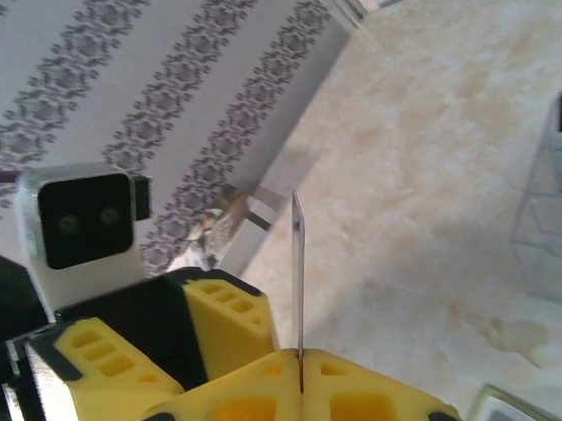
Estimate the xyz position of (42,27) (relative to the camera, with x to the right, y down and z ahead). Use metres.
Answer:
(-0.346, -0.265, 0.593)

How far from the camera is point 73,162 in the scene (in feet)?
2.103

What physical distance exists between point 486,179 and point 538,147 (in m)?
0.047

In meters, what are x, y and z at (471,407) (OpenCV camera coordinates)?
(0.128, 0.132, 0.257)

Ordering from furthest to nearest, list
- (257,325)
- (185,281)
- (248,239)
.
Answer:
(248,239) > (185,281) > (257,325)

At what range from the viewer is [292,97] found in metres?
0.785

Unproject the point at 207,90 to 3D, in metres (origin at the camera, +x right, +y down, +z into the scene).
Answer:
(-0.130, -0.212, 0.715)

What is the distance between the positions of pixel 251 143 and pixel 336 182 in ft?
0.941

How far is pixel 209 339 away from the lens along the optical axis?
0.620ft

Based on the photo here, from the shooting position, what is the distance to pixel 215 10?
695 mm

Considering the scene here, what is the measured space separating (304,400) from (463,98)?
16.99 inches

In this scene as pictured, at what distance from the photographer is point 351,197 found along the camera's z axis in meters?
0.484

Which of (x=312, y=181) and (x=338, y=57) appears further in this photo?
(x=338, y=57)

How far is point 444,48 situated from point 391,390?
0.524 m

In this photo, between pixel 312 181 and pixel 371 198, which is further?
pixel 312 181

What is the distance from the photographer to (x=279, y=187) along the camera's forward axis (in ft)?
2.126

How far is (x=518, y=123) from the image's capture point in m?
0.348

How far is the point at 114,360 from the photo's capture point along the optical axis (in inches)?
5.51

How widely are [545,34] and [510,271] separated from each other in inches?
9.90

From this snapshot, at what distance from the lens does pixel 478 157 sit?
0.364m

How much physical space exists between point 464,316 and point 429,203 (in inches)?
4.84

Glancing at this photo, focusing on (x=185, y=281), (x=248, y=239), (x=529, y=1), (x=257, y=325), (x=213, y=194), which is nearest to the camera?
(x=257, y=325)
